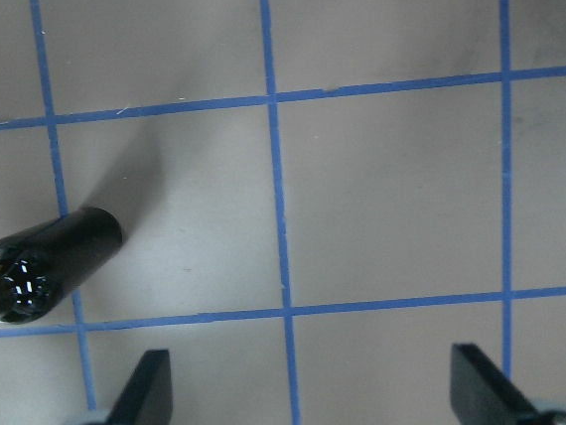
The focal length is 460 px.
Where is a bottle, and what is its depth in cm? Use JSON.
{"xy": [31, 268], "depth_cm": 35.2}
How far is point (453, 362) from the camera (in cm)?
14.3
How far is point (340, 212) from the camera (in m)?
0.501
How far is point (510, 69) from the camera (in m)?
0.475
